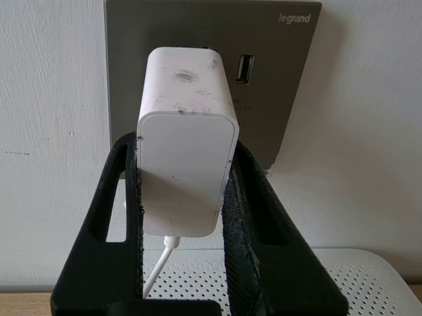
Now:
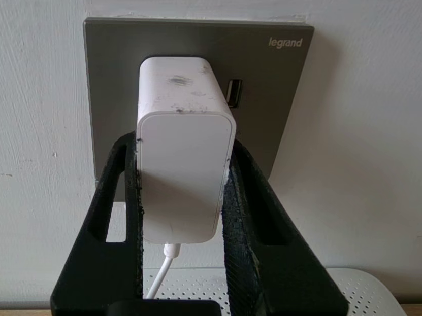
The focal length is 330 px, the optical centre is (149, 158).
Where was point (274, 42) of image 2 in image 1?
[284, 18]
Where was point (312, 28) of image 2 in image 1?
[319, 4]
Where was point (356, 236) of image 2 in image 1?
[361, 215]
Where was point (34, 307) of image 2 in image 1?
[46, 290]
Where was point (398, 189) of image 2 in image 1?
[402, 168]
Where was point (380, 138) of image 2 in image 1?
[384, 115]
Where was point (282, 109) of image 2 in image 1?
[291, 85]
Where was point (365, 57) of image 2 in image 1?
[370, 33]
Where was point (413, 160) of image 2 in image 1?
[416, 137]
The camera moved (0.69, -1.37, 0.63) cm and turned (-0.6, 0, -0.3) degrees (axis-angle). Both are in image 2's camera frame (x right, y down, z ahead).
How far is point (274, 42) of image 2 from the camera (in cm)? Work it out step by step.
Match in image 1: (284, 18)
Lens distortion: small
With the camera's turn undone = (284, 18) rotated by (0.6, 0, 0.3) degrees = (285, 15)
Parallax in y = 15 − 42 = -27 px
Pixels from centre = 15 − 158 = -143 px
Depth = (focal length × move down − pixels from centre × move ahead) / parallax = (330 × (-1.37) − (-143) × 0.63) / (-27) = (-452.1 − (-90.09)) / (-27) = -362.01 / (-27) = 13.4 cm
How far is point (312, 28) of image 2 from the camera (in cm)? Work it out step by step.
Match in image 1: (319, 4)
Lens distortion: small
With the camera's turn undone = (319, 4) rotated by (0.6, 0, 0.3) degrees = (321, 1)
Parallax in y = 1 − 28 = -27 px
Pixels from centre = 1 − 158 = -157 px
Depth = (focal length × move down − pixels from centre × move ahead) / parallax = (330 × (-1.37) − (-157) × 0.63) / (-27) = (-452.1 − (-98.91)) / (-27) = -353.19 / (-27) = 13.1 cm
